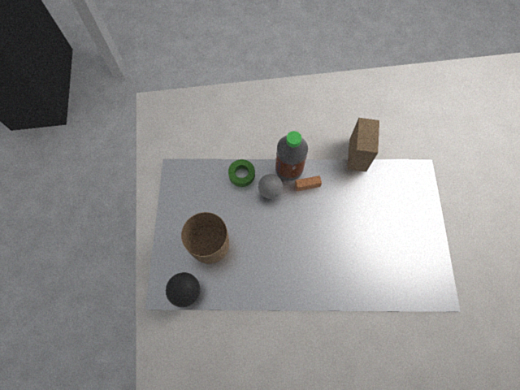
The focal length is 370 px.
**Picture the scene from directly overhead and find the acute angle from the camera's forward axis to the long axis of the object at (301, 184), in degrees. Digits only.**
79

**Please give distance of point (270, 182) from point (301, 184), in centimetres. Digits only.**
7.7

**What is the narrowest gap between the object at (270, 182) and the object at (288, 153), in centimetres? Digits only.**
1.4

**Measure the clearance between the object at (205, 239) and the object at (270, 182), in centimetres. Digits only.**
10.9

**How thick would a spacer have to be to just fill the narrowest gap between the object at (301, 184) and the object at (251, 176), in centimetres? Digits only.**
9.3

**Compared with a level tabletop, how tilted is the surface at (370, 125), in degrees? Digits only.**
0

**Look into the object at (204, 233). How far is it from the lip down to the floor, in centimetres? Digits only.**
8.0

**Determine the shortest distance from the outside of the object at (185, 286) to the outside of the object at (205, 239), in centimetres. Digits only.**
3.1

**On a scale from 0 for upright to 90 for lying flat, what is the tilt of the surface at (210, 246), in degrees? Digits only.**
90

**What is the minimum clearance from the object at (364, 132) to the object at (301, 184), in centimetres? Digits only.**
7.3

